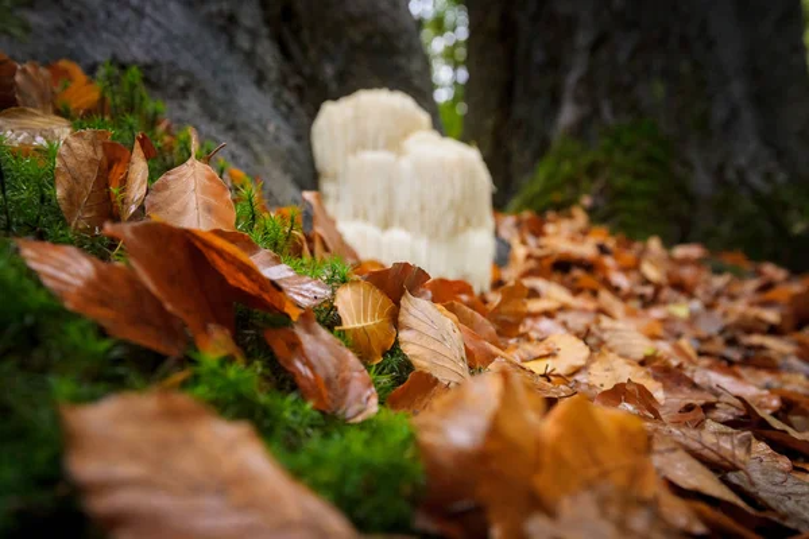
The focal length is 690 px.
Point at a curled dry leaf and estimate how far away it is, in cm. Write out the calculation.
Position in the image: (105, 295)
Opposite edges: (16, 240), (185, 345)
Size in pixels = sqrt((185 - 16)^2 + (345 - 240)^2) = 199 px
Actual size: about 7.3 cm
Distance from the camera = focal length * actual size / size in pixels = 690 * 7.3 / 199 = 25.3 cm
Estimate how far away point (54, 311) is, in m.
0.245
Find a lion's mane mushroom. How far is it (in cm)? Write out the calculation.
Position in the image: (405, 186)
Opposite edges: (324, 105), (490, 280)
Size in pixels = sqrt((490 - 324)^2 + (280 - 105)^2) = 241 px
Actual size: about 19.3 cm
Distance from the camera = focal length * actual size / size in pixels = 690 * 19.3 / 241 = 55.3 cm
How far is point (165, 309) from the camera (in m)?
0.256
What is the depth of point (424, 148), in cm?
53.3
